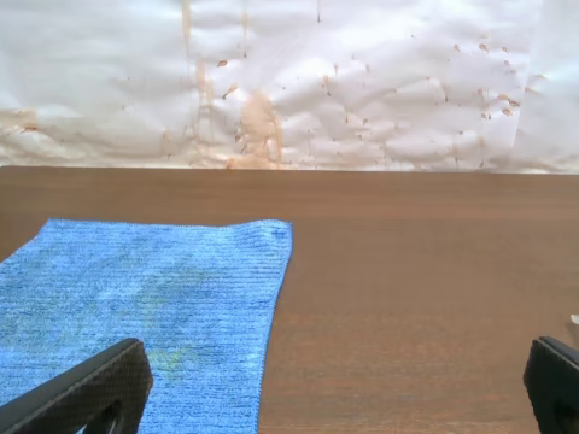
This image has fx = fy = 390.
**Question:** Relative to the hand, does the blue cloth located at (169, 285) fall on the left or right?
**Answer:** Left

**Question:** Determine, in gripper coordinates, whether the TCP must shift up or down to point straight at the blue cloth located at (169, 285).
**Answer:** Down

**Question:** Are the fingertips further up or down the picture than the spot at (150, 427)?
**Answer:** Up

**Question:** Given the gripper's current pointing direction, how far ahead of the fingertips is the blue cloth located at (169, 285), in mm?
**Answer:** About 227 millimeters

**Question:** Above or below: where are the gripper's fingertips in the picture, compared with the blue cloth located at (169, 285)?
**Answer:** Below

